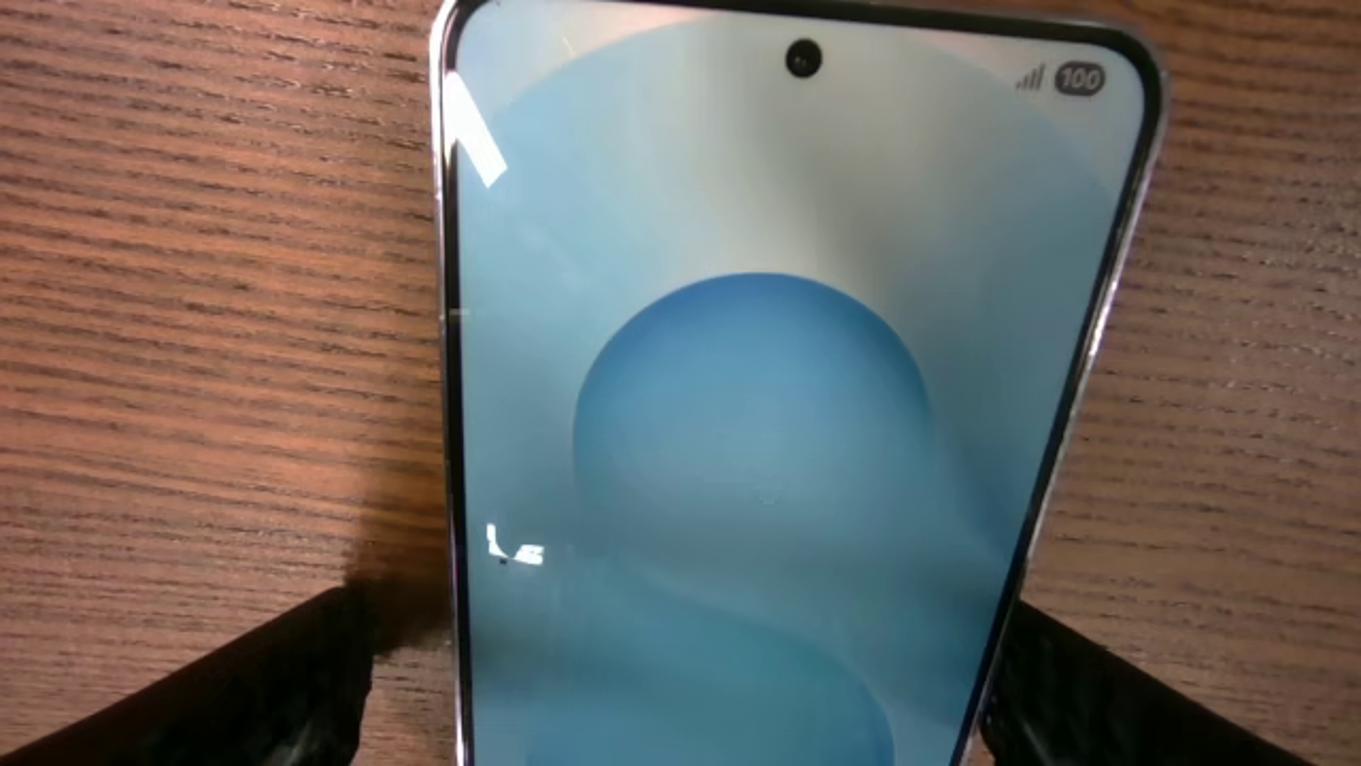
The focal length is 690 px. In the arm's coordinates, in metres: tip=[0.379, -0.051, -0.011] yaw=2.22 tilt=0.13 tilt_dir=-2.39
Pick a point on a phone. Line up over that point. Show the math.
Phone: at (787, 205)
Spot straight below the gripper: (674, 629)
Error right in the image: about 0.011 m
Error up in the image: about 0.057 m
Image right, in the arm's axes = (cos(yaw), sin(yaw)) = (cos(2.22), sin(2.22)) = (-0.605, 0.797)
Image up, in the arm's axes = (-sin(yaw), cos(yaw)) = (-0.797, -0.605)
Move = error right * image right + error up * image up = 0.011 * (-0.605, 0.797) + 0.057 * (-0.797, -0.605) = (-0.052, -0.026) m
Target = tip + move = (0.379, -0.051) + (-0.052, -0.026) = (0.327, -0.077) m
Length of the move = sqrt((-0.052)^2 + (-0.026)^2) = 0.058 m
Lined up to begin with (within 0.02 m)? 0.058 >= 0.02, so no
